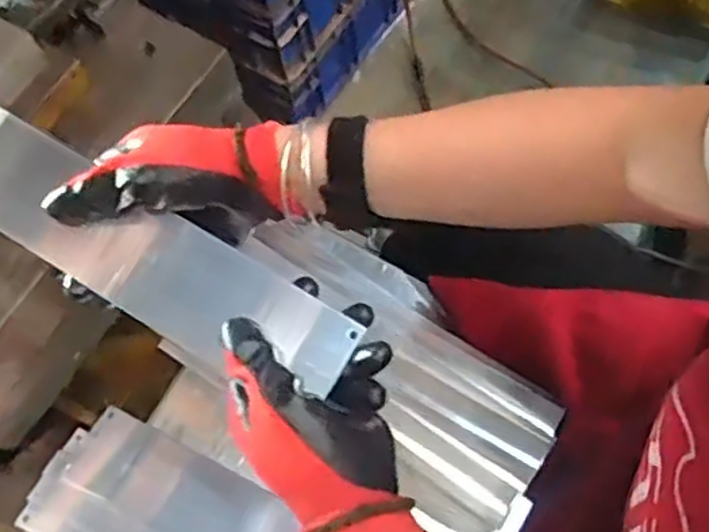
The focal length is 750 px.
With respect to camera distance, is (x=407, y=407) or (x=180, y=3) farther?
(x=180, y=3)

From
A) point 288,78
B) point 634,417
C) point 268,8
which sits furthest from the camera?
point 288,78

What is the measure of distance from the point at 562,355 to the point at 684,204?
0.668 ft

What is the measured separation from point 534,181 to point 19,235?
30.2cm

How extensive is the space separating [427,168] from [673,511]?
216 millimetres

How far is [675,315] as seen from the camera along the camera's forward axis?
0.523m

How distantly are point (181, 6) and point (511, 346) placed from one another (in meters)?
0.764

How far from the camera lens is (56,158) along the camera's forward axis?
0.472 meters

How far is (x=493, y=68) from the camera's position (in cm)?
131.7

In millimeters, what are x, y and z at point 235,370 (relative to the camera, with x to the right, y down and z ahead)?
(-62, 55, 417)

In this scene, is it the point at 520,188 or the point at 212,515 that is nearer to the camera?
the point at 520,188

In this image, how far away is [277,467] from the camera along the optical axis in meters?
0.404

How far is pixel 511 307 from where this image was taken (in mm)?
572

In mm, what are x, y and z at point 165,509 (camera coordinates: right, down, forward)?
(-143, 187, 620)

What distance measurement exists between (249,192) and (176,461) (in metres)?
0.284

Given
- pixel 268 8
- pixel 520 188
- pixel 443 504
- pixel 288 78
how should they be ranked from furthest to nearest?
pixel 288 78 > pixel 268 8 > pixel 443 504 > pixel 520 188

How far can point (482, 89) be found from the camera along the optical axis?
1.287 metres

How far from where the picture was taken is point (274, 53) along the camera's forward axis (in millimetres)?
1104

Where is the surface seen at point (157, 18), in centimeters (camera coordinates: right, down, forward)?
(-15.1, -19.3, 58.9)

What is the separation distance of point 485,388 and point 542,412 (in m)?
0.047

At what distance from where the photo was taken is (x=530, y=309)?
22.05 inches

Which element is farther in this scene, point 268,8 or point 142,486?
point 268,8

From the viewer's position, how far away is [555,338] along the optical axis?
550mm
